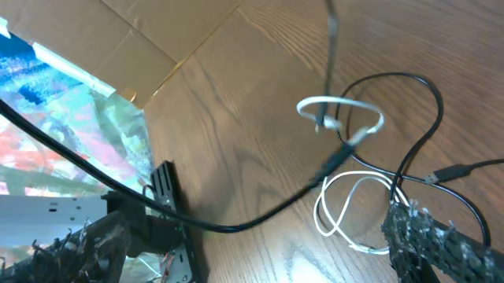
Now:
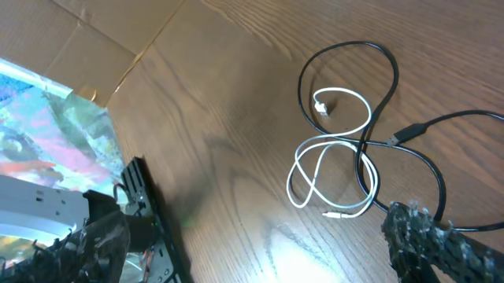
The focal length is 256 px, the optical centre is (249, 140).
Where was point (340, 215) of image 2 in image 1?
[368, 250]
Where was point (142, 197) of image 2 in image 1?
[168, 201]
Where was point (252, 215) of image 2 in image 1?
[276, 235]
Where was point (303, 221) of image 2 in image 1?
[328, 248]
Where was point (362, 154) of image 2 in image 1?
[397, 188]
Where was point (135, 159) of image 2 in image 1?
[166, 162]
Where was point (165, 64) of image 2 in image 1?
[204, 75]
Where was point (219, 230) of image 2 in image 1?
[240, 245]
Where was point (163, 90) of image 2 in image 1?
[199, 99]
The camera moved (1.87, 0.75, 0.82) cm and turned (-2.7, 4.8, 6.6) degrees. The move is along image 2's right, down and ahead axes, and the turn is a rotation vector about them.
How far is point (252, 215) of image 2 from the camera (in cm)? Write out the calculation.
In image 1: (276, 235)
Lens distortion: small
Without the rotation = (276, 235) rotated by (2.7, -4.8, -6.6) degrees = (264, 219)
Disparity in x = 264 - 252 = 12 px
Pixels from centre = 264 - 249 = 15 px
Depth = (focal length * move right - pixels from centre * move ahead) / disparity = (256 * 1.87 - 15 * 0.82) / 12 = (478.72 - 12.3) / 12 = 466.42 / 12 = 38.9 cm
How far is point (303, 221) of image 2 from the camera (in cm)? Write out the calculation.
In image 1: (328, 248)
Lens distortion: small
Without the rotation = (328, 248) rotated by (2.7, -4.8, -6.6) degrees = (315, 224)
Disparity in x = 315 - 303 = 12 px
Pixels from centre = 315 - 249 = 66 px
Depth = (focal length * move right - pixels from centre * move ahead) / disparity = (256 * 1.87 - 66 * 0.82) / 12 = (478.72 - 54.12) / 12 = 424.6 / 12 = 35.4 cm
